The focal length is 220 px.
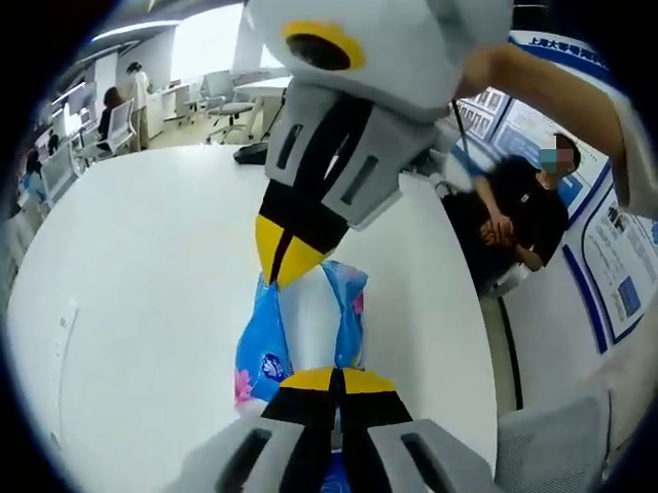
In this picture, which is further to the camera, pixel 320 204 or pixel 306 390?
pixel 320 204

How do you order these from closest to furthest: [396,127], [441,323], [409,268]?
[396,127] → [441,323] → [409,268]

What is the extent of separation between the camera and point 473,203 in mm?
753

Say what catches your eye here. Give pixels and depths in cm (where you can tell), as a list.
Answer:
- soft blue tissue pack (298, 330): 19.7 cm
- white table (144, 267)

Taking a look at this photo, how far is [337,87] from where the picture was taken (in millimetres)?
72

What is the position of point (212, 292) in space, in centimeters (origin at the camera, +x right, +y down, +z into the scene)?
(-13.2, 2.5, 19.7)

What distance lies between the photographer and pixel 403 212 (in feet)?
1.17

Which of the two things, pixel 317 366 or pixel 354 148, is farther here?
pixel 317 366

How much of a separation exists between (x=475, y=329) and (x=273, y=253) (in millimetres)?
264

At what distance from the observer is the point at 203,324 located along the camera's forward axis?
0.575 feet

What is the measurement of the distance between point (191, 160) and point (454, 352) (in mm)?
570

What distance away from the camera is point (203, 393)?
0.14m

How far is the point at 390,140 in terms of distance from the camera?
8.1cm

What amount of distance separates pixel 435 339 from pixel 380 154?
20.9 cm

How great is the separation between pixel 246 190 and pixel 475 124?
2470mm

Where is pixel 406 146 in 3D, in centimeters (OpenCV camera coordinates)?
(2.9, -5.3, 8.1)

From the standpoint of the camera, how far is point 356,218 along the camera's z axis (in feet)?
0.34

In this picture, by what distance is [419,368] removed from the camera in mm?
196
